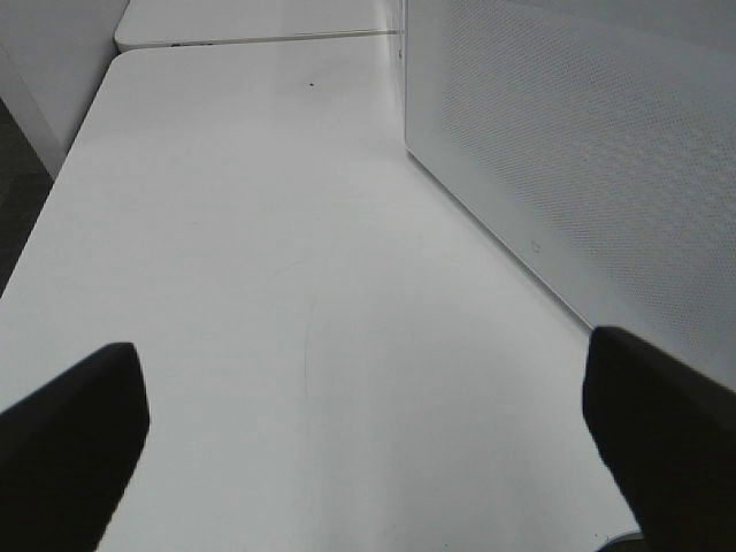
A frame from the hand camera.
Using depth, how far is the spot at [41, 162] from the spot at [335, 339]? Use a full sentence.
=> As the crow flies, the spot at [41, 162] to the spot at [335, 339] is 45.1cm.
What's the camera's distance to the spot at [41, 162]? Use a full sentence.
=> Along the camera's viewing axis, the spot at [41, 162] is 65.4cm out.
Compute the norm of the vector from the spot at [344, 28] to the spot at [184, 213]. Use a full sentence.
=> Taking depth into account, the spot at [344, 28] and the spot at [184, 213] are 34.9cm apart.
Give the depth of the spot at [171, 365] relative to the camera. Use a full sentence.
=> In this image, the depth of the spot at [171, 365] is roughly 41.4cm.
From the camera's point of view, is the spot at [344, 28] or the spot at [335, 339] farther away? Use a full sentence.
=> Between the spot at [335, 339] and the spot at [344, 28], the more distant from the lens is the spot at [344, 28].
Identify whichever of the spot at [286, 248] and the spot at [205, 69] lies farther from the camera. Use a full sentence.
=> Out of the spot at [286, 248] and the spot at [205, 69], the one further from the camera is the spot at [205, 69].
